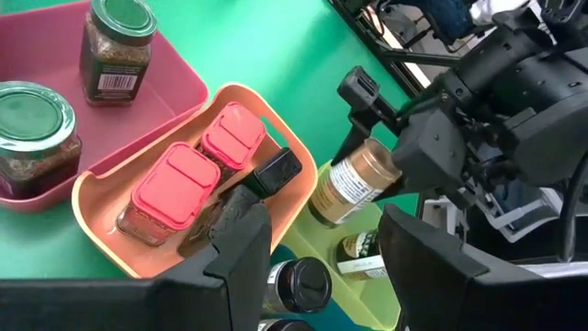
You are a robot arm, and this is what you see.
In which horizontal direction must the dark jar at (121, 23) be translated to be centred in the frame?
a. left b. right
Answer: b. right
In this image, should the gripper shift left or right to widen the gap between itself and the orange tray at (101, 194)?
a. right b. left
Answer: a. right
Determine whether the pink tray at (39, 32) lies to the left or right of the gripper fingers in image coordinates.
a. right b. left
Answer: b. left
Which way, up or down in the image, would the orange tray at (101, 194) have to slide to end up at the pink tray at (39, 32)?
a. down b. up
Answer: b. up
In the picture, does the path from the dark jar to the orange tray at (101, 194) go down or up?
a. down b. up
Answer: a. down
